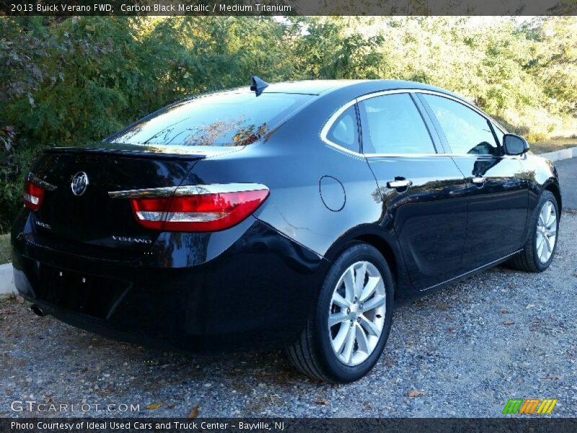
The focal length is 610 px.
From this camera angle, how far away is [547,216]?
17.7 feet

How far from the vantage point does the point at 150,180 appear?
8.58ft

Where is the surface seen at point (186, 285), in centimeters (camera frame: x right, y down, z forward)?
(-43, 29, 255)

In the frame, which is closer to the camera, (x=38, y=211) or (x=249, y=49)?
(x=38, y=211)

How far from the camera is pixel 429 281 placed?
3801 millimetres

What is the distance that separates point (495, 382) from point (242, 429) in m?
1.40

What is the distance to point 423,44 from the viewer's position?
14.8 metres

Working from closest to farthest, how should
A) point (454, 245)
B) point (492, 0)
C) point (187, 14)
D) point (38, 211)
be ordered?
point (38, 211), point (454, 245), point (187, 14), point (492, 0)

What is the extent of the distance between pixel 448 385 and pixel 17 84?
410cm

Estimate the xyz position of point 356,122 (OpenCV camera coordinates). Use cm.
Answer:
(39, -54, 345)

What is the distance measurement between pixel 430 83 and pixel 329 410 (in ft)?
41.4

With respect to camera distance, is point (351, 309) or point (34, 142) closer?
point (351, 309)

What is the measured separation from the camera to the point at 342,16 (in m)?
14.4

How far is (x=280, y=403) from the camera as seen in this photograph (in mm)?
3014

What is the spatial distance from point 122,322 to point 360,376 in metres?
1.30

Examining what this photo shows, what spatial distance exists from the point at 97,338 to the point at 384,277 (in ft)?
6.09

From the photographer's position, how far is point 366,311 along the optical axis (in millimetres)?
3301

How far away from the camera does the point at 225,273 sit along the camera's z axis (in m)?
2.58

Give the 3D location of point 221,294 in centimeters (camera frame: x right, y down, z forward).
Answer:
(-29, 33, 260)

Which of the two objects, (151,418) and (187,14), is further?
(187,14)

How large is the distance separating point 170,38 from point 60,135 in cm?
187

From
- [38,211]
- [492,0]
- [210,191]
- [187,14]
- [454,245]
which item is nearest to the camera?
[210,191]

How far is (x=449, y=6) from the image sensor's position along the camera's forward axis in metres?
16.8
